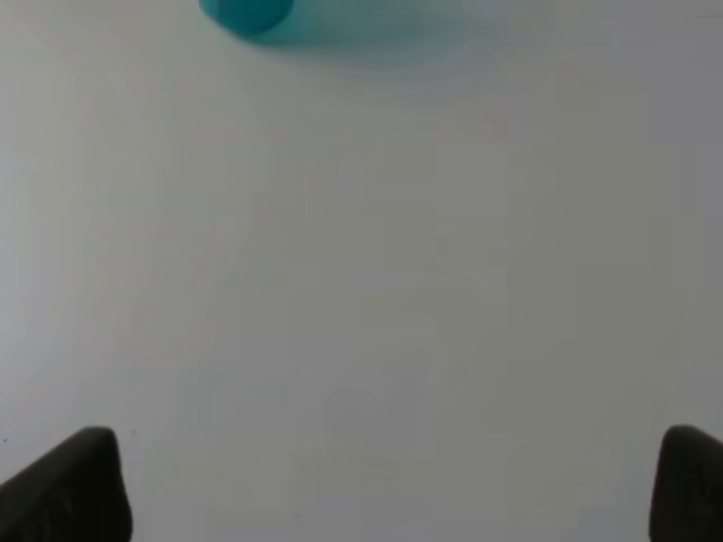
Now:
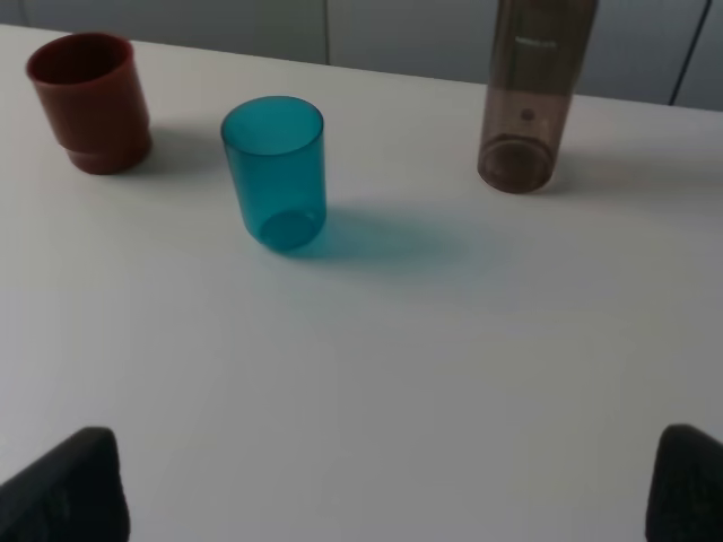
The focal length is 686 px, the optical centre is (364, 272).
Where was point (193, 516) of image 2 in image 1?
[176, 360]
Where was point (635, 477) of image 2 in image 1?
[630, 306]
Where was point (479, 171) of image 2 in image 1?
out of view
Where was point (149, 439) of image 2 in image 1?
[120, 281]
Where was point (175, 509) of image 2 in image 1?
[157, 353]
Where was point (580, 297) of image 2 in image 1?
[589, 101]
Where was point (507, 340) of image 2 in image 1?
[505, 157]
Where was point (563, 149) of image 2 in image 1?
out of view
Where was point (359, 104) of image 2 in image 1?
out of view
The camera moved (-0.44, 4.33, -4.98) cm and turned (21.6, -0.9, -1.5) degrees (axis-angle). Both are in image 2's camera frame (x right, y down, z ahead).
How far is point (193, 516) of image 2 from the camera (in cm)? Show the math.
In image 1: (176, 360)
Lens distortion: small
Corrected for the turn = (176, 360) rotated by (-21.6, 0.9, 1.5) degrees = (158, 644)
Disparity in y = 644 - 516 = 128 px
Pixels from centre = 644 - 272 = 372 px
Depth = (focal length * move down - pixels from centre * move ahead) / disparity = (686 * 4.33 - 372 * (-4.98)) / 128 = (2970.38 - (-1852.56)) / 128 = 4822.94 / 128 = 37.7 cm
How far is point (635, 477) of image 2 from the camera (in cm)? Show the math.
In image 1: (630, 306)
Lens distortion: small
Corrected for the turn = (630, 306) rotated by (-21.6, 0.9, 1.5) degrees = (665, 593)
Disparity in y = 593 - 477 = 116 px
Pixels from centre = 593 - 272 = 321 px
Depth = (focal length * move down - pixels from centre * move ahead) / disparity = (686 * 4.33 - 321 * (-4.98)) / 116 = (2970.38 - (-1598.58)) / 116 = 4568.96 / 116 = 39.4 cm
